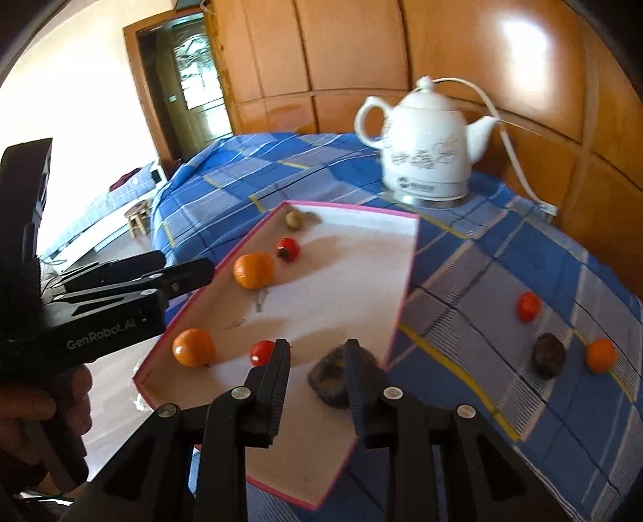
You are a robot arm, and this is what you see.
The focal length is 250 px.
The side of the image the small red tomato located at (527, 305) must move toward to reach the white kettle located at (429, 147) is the left.
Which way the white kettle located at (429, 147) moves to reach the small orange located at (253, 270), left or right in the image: left.
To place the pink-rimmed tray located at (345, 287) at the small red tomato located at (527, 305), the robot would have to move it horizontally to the right in the image.
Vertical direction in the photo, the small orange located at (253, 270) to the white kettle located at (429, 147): up.
